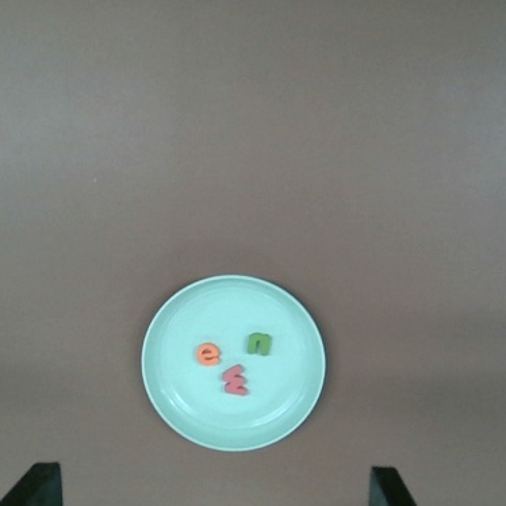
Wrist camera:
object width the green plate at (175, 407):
20 centimetres
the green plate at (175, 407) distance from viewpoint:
59 centimetres
